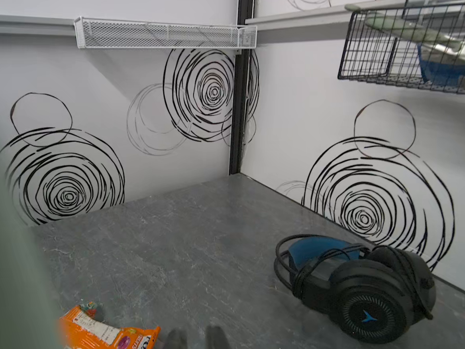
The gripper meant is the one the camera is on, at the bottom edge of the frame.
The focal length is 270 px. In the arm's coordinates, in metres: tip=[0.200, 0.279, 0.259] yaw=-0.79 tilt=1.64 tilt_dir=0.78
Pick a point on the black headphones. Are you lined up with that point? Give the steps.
Black headphones: at (363, 293)
Where the gripper would land if it went straight down: below the picture
Offset right in the picture ≈ 0.223 m
Offset up in the picture ≈ 0.193 m
Picture right, in the arm's axes = (cos(yaw), sin(yaw)) = (cos(-0.79), sin(-0.79)) = (0.704, -0.710)
Picture up, in the arm's axes = (-sin(yaw), cos(yaw)) = (0.710, 0.704)
Move = offset right * picture right + offset up * picture up = 0.223 * (0.704, -0.710) + 0.193 * (0.710, 0.704) = (0.294, -0.022) m
New position = tip + move = (0.200, 0.279) + (0.294, -0.022) = (0.494, 0.257) m
Distance to move = sqrt(0.294^2 + (-0.022)^2) = 0.295 m
Lined up (within 0.02 m)? 0.295 >= 0.02, so no
